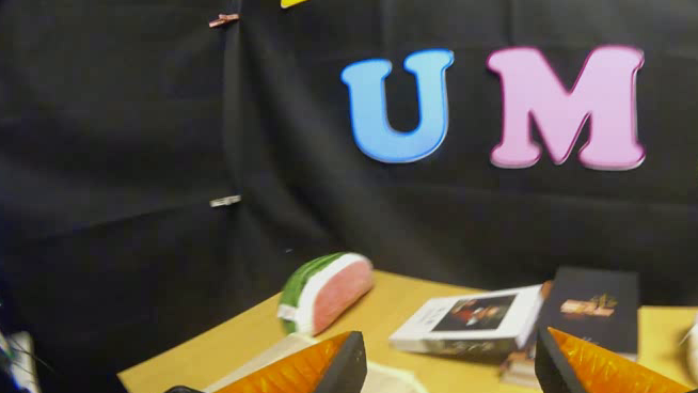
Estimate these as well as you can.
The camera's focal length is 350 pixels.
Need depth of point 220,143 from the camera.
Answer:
Approximately 1225 millimetres.
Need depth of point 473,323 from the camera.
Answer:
Approximately 525 millimetres.
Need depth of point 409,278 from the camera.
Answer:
Approximately 900 millimetres.
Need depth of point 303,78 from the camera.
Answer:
Approximately 1097 millimetres.
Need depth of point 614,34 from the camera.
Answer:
Approximately 532 millimetres.
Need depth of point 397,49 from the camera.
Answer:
Approximately 866 millimetres.
